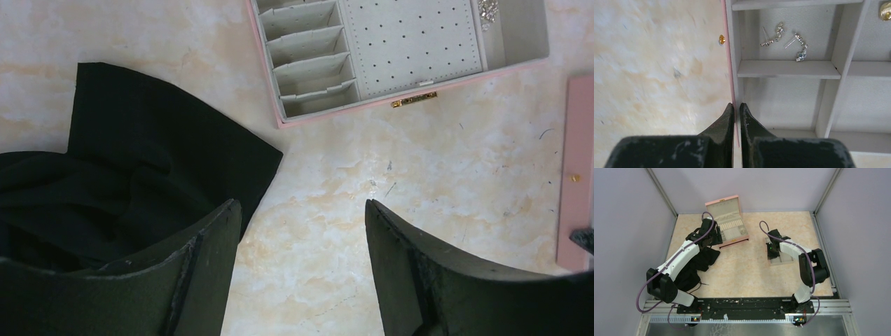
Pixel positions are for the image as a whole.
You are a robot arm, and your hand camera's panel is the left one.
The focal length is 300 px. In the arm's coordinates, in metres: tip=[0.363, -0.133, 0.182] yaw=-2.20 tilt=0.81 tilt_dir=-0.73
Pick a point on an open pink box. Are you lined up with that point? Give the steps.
Open pink box: at (379, 56)
Going straight down, the gripper lands at: (284, 177)
Offset right in the picture ≈ 0.069 m
Offset up in the picture ≈ 0.101 m
Picture right, in the arm's axes = (cos(yaw), sin(yaw)) = (cos(-2.20), sin(-2.20)) = (-0.589, -0.808)
Picture up, in the arm's axes = (-sin(yaw), cos(yaw)) = (0.808, -0.589)
Move = offset right × picture right + offset up × picture up = 0.069 × (-0.589, -0.808) + 0.101 × (0.808, -0.589) = (0.041, -0.115) m
Target = tip + move = (0.363, -0.133) + (0.041, -0.115) = (0.404, -0.248) m
Distance to move = √(0.041² + (-0.115)²) = 0.122 m
Lined up (within 0.02 m)? 0.122 ≥ 0.02, so no
